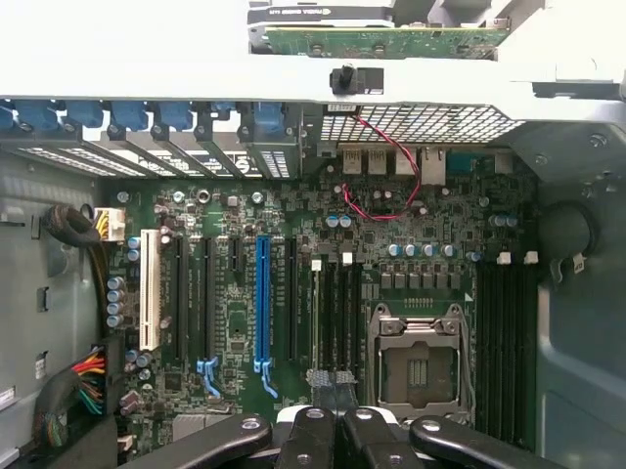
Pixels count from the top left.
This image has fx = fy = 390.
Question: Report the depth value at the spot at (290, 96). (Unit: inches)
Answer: 5.6 in.

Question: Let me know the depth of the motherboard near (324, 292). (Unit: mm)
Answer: 290 mm.

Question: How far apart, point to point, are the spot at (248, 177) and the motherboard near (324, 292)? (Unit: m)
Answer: 0.103 m.

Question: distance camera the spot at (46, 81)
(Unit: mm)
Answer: 139 mm.

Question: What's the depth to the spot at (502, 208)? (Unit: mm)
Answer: 296 mm.

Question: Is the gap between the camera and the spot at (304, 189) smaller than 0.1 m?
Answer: No.

